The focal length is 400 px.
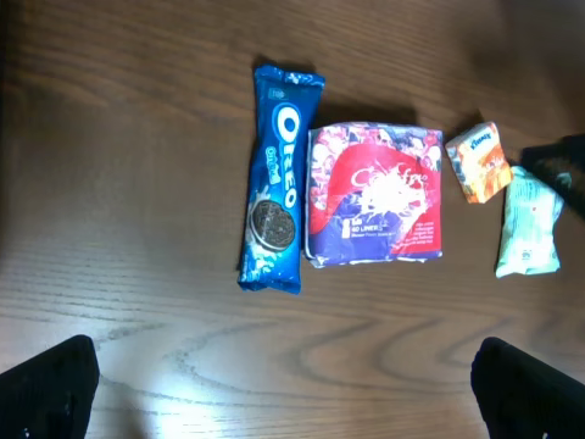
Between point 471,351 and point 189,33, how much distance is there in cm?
46.2

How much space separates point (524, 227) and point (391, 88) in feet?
0.76

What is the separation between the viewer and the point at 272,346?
1.267 feet

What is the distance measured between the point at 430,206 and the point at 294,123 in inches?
5.66

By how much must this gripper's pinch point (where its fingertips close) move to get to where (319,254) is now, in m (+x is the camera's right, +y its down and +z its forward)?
(0.027, -0.004, 0.246)

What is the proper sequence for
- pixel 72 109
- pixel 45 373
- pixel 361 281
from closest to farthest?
pixel 45 373 < pixel 72 109 < pixel 361 281

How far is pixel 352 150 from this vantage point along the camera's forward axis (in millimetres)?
335

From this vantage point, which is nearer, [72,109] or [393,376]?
[72,109]

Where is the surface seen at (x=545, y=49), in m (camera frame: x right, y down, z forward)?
(0.300, -0.202, 0.474)

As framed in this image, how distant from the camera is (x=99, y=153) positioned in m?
0.32

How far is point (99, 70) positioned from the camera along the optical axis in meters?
0.31

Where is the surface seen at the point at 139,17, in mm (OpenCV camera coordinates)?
(-124, -164, 316)

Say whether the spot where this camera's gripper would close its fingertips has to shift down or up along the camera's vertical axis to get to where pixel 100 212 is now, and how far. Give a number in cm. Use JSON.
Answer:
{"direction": "up", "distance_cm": 3.9}

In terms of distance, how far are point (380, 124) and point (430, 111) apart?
11.0 cm

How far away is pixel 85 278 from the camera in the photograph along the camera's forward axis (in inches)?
12.62

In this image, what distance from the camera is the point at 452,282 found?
18.07 inches

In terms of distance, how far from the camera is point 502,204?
47.4cm

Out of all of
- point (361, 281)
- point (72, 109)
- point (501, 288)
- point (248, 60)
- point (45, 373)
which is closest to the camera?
point (45, 373)

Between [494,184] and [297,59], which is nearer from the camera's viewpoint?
[297,59]

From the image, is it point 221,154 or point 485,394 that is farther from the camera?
point 221,154

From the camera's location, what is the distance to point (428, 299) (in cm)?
44.8

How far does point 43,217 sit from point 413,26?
390mm

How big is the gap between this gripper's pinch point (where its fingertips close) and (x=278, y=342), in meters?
0.31

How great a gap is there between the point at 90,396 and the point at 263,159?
0.26m

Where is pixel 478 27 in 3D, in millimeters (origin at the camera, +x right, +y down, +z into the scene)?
(204, -211, 436)

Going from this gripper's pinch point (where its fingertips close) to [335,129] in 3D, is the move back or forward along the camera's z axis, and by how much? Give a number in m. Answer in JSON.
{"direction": "forward", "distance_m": 0.236}

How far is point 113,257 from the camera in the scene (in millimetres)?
327
